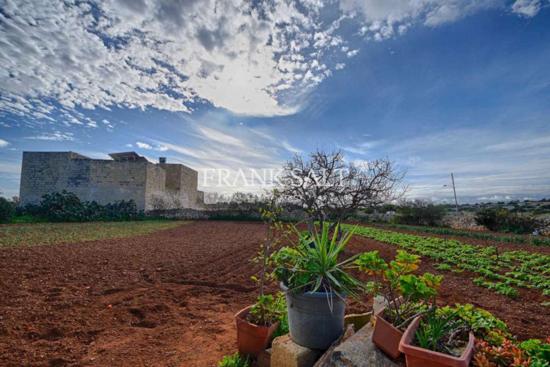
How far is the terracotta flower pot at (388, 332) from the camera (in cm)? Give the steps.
Endpoints: (373, 320), (401, 353)
Physical size ~ 29.2 cm
Apparent size = sqrt((401 - 373)**2 + (353 - 320)**2) = 43 px
Focal length ~ 250 px
Distance = focal length * physical size / apparent size = 250 * 29.2 / 43 = 169.8 cm
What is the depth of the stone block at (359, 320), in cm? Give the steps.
Endpoints: (344, 324), (371, 320)
Physical size ~ 27.9 cm
Apparent size = sqrt((371 - 344)**2 + (324 - 320)**2) = 27 px
Distance = focal length * physical size / apparent size = 250 * 27.9 / 27 = 258.3 cm
